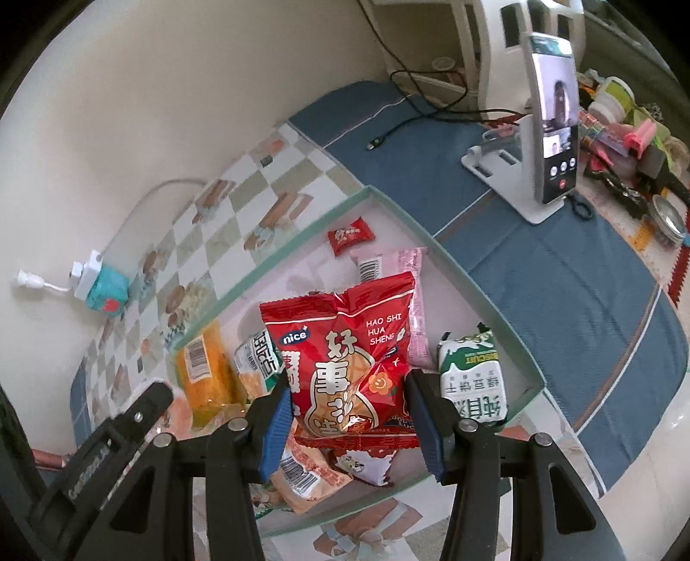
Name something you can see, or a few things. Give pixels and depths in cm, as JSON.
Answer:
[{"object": "red peanut bag", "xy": [345, 358], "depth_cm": 10.4}]

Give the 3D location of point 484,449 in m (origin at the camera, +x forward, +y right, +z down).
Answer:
(0.060, 0.038, 0.041)

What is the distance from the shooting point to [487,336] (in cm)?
16.2

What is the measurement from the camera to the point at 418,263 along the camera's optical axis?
0.646ft

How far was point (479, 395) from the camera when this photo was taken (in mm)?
140

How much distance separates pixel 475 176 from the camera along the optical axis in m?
0.237

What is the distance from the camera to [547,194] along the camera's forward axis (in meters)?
0.179

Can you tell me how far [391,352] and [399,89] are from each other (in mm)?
444

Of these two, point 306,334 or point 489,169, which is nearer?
point 306,334

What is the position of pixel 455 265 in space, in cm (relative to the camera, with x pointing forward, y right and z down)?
(18.6, 7.9, -2.9)

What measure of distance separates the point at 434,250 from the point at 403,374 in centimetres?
12.9

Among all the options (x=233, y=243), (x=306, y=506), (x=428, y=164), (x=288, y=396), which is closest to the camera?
(x=288, y=396)

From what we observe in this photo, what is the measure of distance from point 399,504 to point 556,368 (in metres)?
0.164

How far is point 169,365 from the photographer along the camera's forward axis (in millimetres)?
300

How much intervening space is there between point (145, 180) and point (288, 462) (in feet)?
1.660

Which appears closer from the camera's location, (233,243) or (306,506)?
(306,506)

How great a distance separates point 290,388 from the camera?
0.102 metres

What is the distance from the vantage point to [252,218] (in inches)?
12.89
